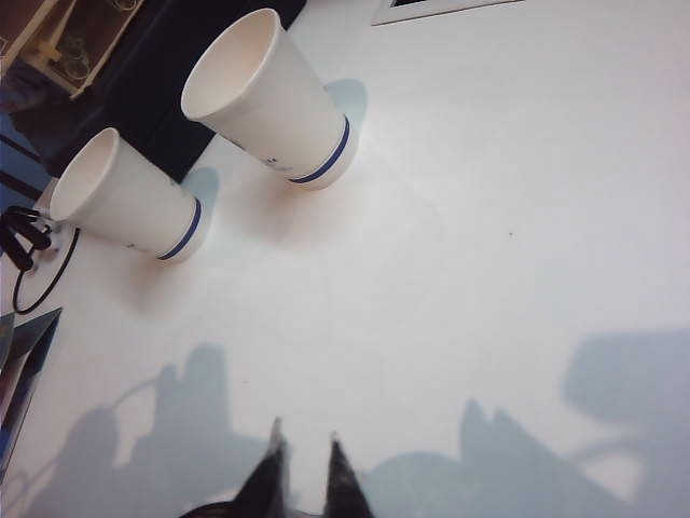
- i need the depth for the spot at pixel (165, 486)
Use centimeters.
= 27.1
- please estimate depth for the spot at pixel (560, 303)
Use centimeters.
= 18.8
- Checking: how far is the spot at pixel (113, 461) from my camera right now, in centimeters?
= 31.0
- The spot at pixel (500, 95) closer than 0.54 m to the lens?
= Yep.
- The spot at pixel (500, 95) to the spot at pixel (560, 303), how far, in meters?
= 0.122
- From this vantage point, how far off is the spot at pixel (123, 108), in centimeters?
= 38.3
